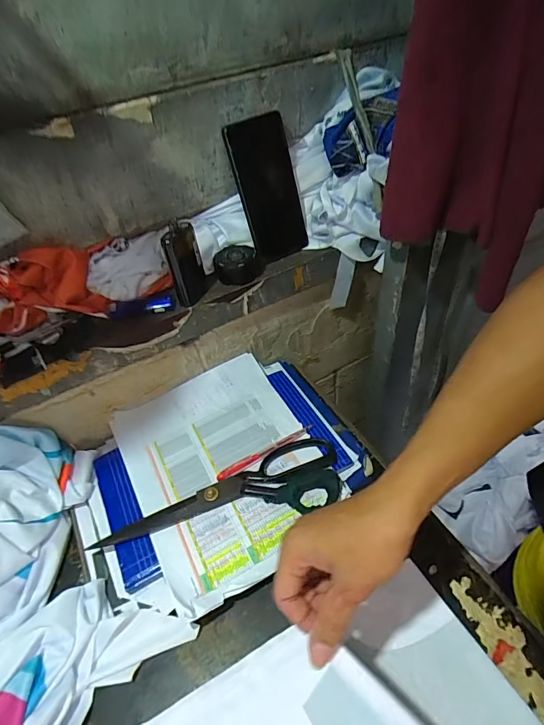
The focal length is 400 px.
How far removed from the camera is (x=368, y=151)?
19.55 inches

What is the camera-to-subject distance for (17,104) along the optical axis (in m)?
0.371

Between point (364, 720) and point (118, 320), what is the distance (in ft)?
1.535

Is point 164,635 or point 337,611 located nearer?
point 337,611

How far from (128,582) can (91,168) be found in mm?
437

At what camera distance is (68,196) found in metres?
0.429

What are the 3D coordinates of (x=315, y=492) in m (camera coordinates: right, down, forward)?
(0.050, 0.151, 0.465)

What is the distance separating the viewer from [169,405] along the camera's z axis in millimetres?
559

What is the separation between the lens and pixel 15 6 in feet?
1.076

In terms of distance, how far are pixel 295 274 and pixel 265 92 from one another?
213 mm

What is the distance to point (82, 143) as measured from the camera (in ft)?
1.324

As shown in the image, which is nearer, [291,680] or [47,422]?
[291,680]

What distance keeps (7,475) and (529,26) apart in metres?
0.666

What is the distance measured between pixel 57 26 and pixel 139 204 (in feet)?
0.546

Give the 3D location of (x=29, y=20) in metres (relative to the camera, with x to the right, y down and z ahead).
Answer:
(-0.202, -0.285, 0.334)

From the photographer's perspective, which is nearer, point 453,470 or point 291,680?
point 453,470

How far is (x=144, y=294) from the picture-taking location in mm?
515

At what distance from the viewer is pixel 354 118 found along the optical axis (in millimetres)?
491

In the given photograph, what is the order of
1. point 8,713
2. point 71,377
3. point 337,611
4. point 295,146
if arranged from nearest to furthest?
1. point 337,611
2. point 8,713
3. point 71,377
4. point 295,146

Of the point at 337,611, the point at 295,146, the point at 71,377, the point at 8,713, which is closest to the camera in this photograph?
the point at 337,611

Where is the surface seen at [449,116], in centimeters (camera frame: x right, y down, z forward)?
(16.7, -23.1, 37.7)

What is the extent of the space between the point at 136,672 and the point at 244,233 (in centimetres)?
49.8

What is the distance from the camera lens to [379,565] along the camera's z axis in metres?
0.285
